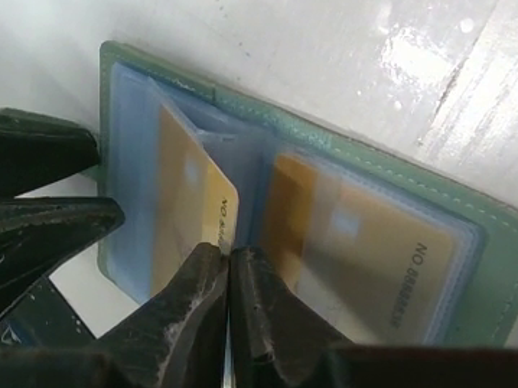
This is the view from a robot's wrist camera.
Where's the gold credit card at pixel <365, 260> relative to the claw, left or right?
right
